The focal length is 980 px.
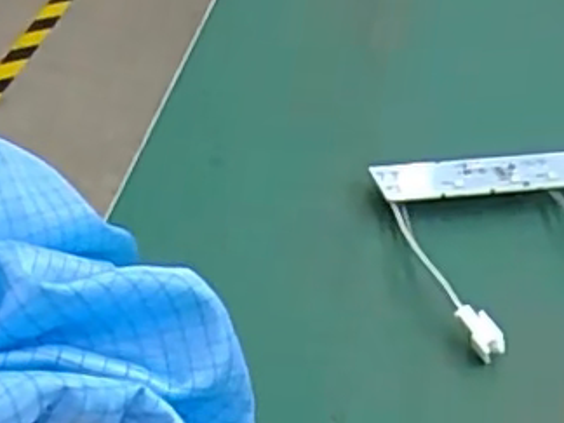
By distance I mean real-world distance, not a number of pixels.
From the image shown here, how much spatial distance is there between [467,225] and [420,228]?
0.019 meters

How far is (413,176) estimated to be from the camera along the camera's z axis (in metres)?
0.404

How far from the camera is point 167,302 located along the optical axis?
0.228 meters

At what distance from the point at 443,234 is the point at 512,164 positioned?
56 millimetres

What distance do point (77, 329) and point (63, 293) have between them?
2.1 centimetres

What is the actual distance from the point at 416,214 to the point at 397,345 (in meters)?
0.069

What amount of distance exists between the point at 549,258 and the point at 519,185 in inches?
1.80

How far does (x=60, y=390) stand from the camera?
19.8 centimetres

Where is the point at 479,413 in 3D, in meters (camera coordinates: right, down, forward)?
(0.063, 0.064, 0.318)

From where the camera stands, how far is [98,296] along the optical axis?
214 millimetres

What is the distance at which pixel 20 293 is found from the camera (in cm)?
20.2

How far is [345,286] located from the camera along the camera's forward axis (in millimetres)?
369

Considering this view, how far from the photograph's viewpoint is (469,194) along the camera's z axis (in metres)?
0.403

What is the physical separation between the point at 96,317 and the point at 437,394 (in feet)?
0.469

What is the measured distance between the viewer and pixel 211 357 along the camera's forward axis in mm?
234

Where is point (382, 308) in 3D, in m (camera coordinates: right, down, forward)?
(0.036, 0.035, 0.358)

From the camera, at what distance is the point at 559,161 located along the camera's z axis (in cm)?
41.8

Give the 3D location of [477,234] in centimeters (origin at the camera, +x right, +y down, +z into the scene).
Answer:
(7.5, 0.9, 38.2)
